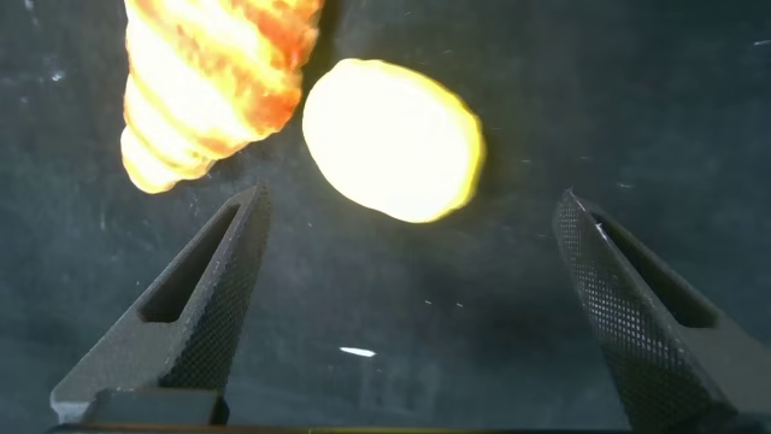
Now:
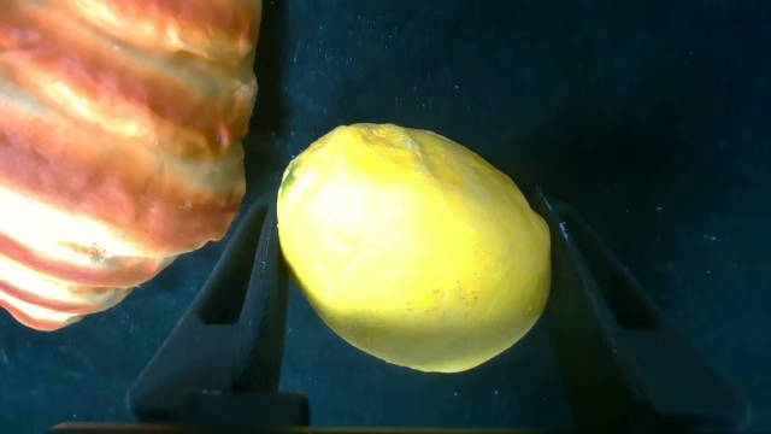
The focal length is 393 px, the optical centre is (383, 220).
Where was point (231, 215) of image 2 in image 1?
[288, 114]
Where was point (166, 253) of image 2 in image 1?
[245, 131]
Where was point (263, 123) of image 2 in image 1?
[317, 63]
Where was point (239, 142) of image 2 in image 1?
[302, 66]
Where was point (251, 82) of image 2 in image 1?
[315, 29]
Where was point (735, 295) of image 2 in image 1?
[645, 237]
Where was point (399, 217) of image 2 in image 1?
[392, 101]
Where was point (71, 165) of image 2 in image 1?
[210, 53]
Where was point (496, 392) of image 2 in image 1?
[460, 304]
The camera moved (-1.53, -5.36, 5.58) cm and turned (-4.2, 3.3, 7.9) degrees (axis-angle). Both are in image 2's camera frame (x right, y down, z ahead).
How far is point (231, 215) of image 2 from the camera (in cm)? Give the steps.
In image 1: (288, 114)
Lens distortion: small
With the camera's turn undone = (288, 114) rotated by (4.2, -3.3, -7.9) degrees = (245, 97)
Disparity in y = 97 − 215 = -118 px
Pixels from centre = 97 − 220 = -123 px
Depth = (focal length × move down − pixels from centre × move ahead) / disparity = (393 × (-5.36) − (-123) × 5.58) / (-118) = (-2106.48 − (-686.34)) / (-118) = -1420.14 / (-118) = 12.0 cm
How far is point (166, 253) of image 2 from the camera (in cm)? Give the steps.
In image 1: (245, 131)
Lens distortion: small
With the camera's turn undone = (245, 131) rotated by (4.2, -3.3, -7.9) degrees = (203, 120)
Disparity in y = 120 − 253 = -133 px
Pixels from centre = 120 − 220 = -100 px
Depth = (focal length × move down − pixels from centre × move ahead) / disparity = (393 × (-5.36) − (-100) × 5.58) / (-133) = (-2106.48 − (-558)) / (-133) = -1548.48 / (-133) = 11.6 cm
